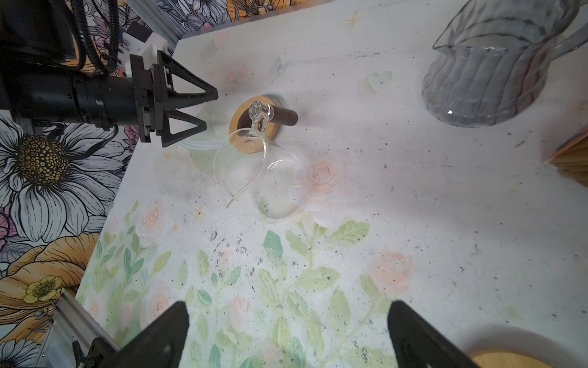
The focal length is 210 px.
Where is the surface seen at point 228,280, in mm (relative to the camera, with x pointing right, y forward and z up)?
(-97, 334, -129)

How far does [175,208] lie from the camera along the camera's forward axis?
1.412ft

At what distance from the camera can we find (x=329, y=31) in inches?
14.91

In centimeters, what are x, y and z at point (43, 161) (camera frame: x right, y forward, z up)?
(-55.1, 46.4, 7.2)

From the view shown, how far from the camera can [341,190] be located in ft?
0.965

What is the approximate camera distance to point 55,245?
19.72 inches

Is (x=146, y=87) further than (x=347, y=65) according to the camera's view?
No

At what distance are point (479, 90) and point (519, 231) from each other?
0.139 meters

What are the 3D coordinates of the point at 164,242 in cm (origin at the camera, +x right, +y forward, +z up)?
(-25.2, 41.8, -9.1)

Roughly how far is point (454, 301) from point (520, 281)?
6.0 centimetres

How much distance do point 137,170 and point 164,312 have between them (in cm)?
56.1

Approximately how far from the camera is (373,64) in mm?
324

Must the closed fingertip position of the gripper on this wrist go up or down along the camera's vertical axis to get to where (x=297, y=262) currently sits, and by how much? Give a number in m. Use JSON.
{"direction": "down", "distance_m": 0.041}

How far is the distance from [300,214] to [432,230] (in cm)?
16.5

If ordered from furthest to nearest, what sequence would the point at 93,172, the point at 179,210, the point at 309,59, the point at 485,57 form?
1. the point at 93,172
2. the point at 179,210
3. the point at 309,59
4. the point at 485,57

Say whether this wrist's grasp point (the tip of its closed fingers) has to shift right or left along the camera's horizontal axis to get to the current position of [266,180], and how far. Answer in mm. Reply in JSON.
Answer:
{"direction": "left", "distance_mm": 36}

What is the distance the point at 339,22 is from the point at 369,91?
0.160 m

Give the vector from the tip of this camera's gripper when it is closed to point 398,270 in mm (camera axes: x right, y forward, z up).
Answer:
(130, 148, -33)

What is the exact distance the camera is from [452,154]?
0.249 m

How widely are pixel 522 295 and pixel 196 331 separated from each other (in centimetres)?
41.6

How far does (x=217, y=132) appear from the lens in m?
0.435

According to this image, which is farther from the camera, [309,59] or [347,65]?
[309,59]

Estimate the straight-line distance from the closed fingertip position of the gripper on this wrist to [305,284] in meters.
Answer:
0.200

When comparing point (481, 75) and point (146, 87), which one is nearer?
point (481, 75)

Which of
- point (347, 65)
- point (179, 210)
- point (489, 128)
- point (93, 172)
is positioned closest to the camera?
point (489, 128)

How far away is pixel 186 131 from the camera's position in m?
0.355

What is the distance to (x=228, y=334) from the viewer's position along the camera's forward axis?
311 millimetres
